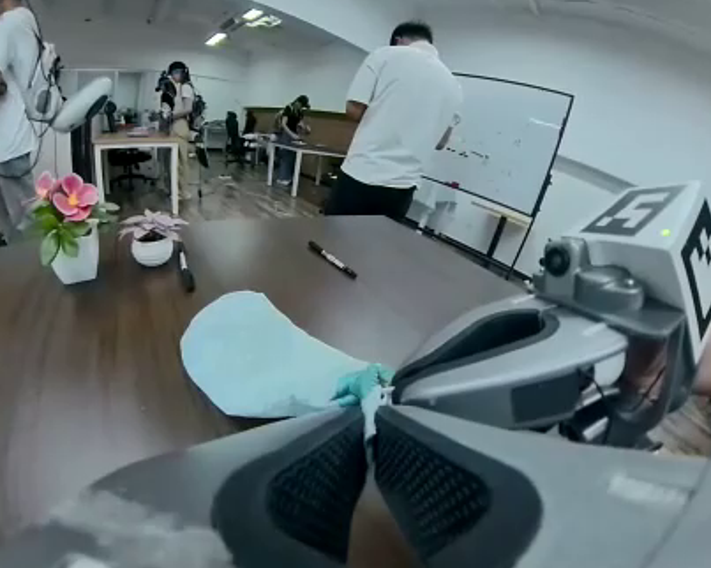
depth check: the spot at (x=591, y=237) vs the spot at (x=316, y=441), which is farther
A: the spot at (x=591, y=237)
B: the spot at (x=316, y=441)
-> A
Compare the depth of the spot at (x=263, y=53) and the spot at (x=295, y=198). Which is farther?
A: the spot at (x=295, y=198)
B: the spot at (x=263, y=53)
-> B
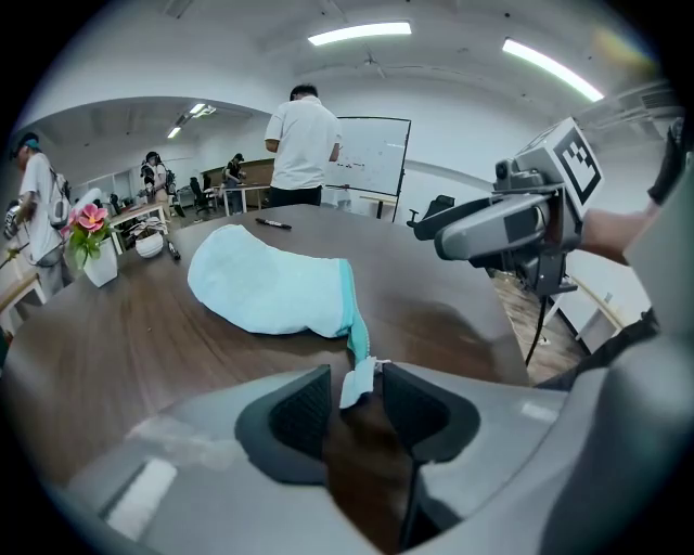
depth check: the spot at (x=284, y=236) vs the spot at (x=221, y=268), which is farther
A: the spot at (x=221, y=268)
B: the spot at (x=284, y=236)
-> B
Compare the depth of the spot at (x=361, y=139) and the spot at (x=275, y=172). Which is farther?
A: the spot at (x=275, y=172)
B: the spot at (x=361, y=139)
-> B
